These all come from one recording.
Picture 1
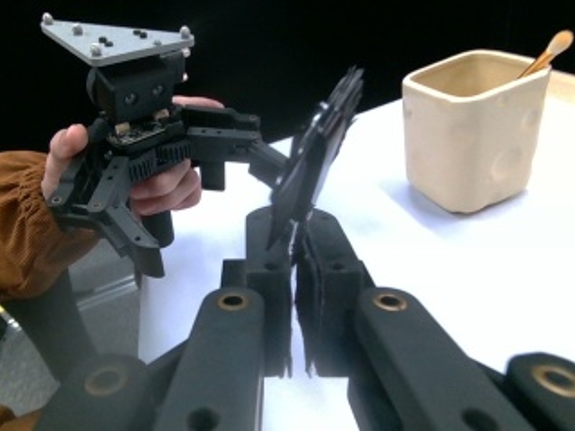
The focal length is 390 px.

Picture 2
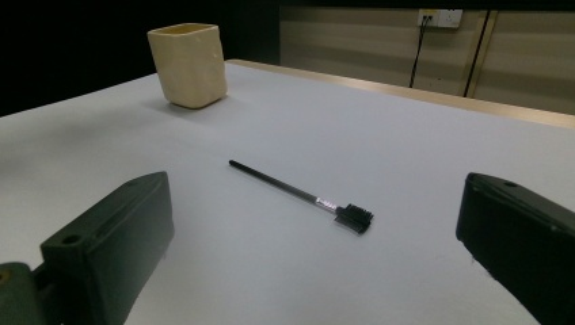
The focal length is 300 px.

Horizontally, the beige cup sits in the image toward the left.
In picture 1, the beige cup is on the right.
